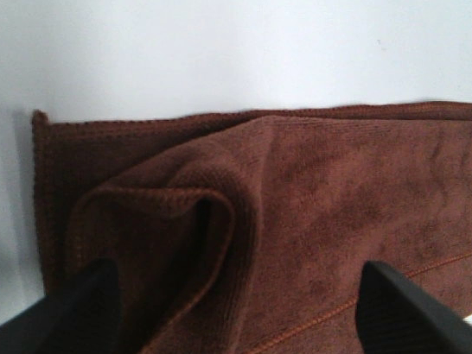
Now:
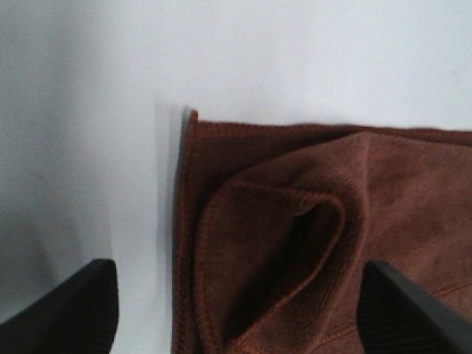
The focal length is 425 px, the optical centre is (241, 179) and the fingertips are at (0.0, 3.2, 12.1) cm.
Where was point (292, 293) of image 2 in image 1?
[187, 306]
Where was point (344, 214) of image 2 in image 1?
[232, 209]
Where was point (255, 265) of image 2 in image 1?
[151, 279]
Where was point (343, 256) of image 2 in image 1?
[239, 256]
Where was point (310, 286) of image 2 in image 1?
[209, 295]
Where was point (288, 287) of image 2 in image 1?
[183, 299]
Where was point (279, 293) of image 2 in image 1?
[174, 308]
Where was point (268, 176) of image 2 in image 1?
[142, 177]
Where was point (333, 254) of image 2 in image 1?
[229, 255]
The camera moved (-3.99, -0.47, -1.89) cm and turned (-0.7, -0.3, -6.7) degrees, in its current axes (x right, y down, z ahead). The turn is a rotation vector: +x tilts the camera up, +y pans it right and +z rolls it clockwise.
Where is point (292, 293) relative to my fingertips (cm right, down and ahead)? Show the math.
In image 1: (187, 306)
Lens distortion: small
Without the rotation = (187, 306) rotated by (0.7, 0.3, 6.7) degrees = (175, 293)
Shift in x = 175 - 292 = -117 px
Pixels from centre = 175 - 241 = -66 px
Depth = (focal length * move right - pixels from centre * move ahead) / shift = (425 * (-3.99) - (-66) * (-1.89)) / (-117) = (-1695.75 - 124.74) / (-117) = -1820.49 / (-117) = 15.6 cm
Right of the camera = (x - centre x) * depth / focal length = (292 - 241) * 15.6 / 425 = 1.9 cm
Down from the camera = (y - centre y) * depth / focal length = (293 - 179) * 15.6 / 425 = 4.2 cm
Offset = (right, down, depth) - fingertips = (1.9, 4.2, 15.6) - (0.0, 3.2, 12.1) = (1.9, 1.0, 3.5) cm
Is that point where the fingertips would close? no
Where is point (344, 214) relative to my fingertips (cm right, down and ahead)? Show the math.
In image 1: (232, 209)
Lens distortion: small
Without the rotation = (232, 209) rotated by (0.7, 0.3, 6.7) degrees = (231, 203)
Shift in x = 231 - 344 = -113 px
Pixels from centre = 231 - 241 = -10 px
Depth = (focal length * move right - pixels from centre * move ahead) / shift = (425 * (-3.99) - (-10) * (-1.89)) / (-113) = (-1695.75 - 18.9) / (-113) = -1714.65 / (-113) = 15.2 cm
Right of the camera = (x - centre x) * depth / focal length = (344 - 241) * 15.2 / 425 = 3.7 cm
Down from the camera = (y - centre y) * depth / focal length = (214 - 179) * 15.2 / 425 = 1.3 cm
Offset = (right, down, depth) - fingertips = (3.7, 1.3, 15.2) - (0.0, 3.2, 12.1) = (3.7, -1.9, 3.1) cm
Is that point where the fingertips would close? no
